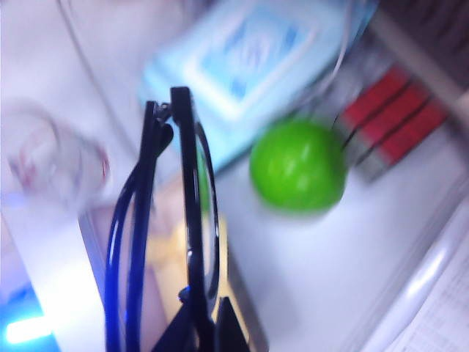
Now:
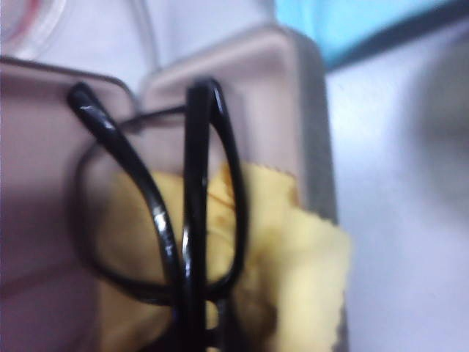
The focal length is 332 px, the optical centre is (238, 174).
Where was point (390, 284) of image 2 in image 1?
[256, 256]
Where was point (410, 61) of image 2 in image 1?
[242, 173]
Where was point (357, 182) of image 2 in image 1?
[235, 220]
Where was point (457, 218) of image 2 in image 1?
[273, 225]
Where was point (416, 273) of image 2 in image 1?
[264, 249]
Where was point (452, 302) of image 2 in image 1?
[280, 258]
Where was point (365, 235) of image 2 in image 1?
[242, 240]
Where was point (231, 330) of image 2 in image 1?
on the gripper
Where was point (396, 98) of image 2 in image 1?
[241, 187]
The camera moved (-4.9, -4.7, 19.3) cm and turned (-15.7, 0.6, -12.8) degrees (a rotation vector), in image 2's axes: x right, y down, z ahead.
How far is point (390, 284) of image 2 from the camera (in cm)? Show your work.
Same point in image 1: (256, 256)
Lens distortion: small
Without the rotation = (256, 256) rotated by (15.7, -0.6, 12.8) degrees = (244, 166)
Disparity in x = 244 - 390 = -146 px
Pixels from centre = 244 - 238 = 6 px
Depth = (focal length * move right - pixels from centre * move ahead) / disparity = (332 * (-4.9) - 6 * 19.3) / (-146) = (-1626.8 - 115.8) / (-146) = -1742.6 / (-146) = 11.9 cm
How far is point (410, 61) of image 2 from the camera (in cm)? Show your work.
Same point in image 1: (242, 173)
Lens distortion: small
Without the rotation = (242, 173) rotated by (15.7, -0.6, 12.8) degrees = (249, 81)
Disparity in x = 249 - 410 = -161 px
Pixels from centre = 249 - 238 = 11 px
Depth = (focal length * move right - pixels from centre * move ahead) / disparity = (332 * (-4.9) - 11 * 19.3) / (-161) = (-1626.8 - 212.3) / (-161) = -1839.1 / (-161) = 11.4 cm
